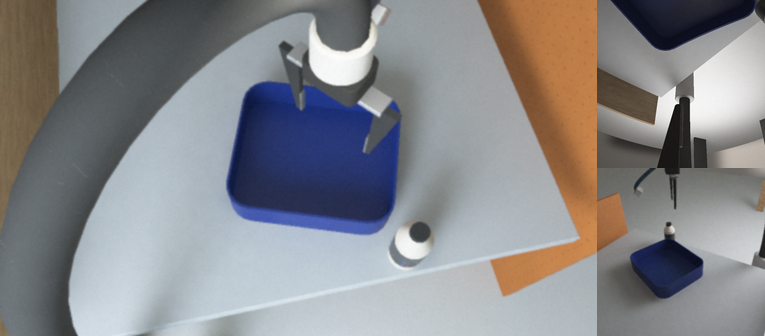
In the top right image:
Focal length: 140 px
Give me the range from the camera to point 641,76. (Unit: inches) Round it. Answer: 21
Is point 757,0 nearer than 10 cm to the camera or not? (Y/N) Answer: N.
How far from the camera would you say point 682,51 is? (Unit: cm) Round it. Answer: 44
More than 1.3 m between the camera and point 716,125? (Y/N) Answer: Y.
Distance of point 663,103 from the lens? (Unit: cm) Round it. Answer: 198
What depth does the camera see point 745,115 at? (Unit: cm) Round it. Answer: 223
